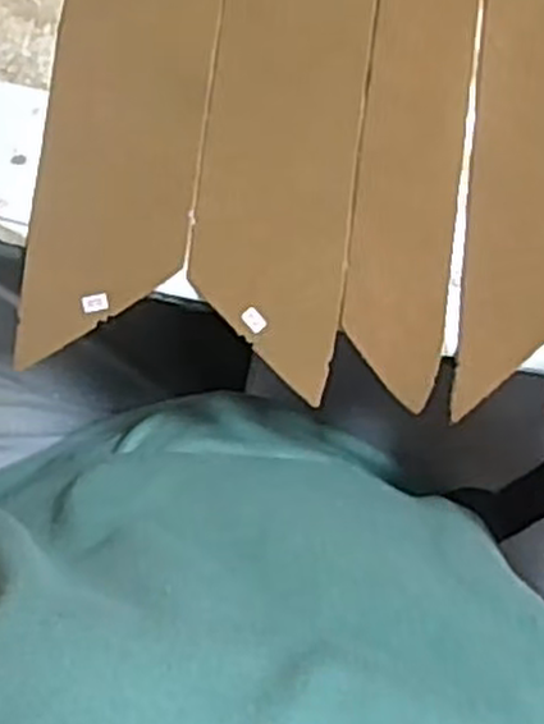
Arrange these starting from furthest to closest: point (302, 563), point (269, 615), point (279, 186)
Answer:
point (279, 186), point (302, 563), point (269, 615)

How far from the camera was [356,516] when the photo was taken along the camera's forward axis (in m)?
0.312

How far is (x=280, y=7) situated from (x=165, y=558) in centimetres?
19.0

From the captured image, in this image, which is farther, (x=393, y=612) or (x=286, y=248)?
(x=286, y=248)

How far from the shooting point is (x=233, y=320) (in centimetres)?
32.3

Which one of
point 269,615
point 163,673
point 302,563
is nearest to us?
point 163,673

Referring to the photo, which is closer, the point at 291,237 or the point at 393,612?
the point at 393,612

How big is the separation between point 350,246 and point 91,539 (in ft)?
0.421

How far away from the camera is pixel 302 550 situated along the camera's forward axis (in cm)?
28.5

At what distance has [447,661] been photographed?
236 mm

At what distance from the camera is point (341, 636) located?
0.247m

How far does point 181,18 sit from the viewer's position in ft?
1.029

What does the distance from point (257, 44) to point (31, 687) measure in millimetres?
218

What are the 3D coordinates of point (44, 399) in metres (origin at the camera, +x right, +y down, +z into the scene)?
(-0.120, 0.018, 0.503)

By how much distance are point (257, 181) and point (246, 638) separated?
15.3 centimetres

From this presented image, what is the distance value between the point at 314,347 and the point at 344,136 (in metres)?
0.076

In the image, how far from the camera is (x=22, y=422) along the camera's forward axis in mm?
504

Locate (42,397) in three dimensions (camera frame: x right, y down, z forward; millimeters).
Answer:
(-121, 16, 503)

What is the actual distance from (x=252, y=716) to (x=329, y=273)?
6.15 inches

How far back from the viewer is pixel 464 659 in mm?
236

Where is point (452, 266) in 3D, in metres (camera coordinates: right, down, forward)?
(0.065, -0.035, 0.329)

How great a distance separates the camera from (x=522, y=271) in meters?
0.331

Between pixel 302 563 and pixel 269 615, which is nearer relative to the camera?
pixel 269 615
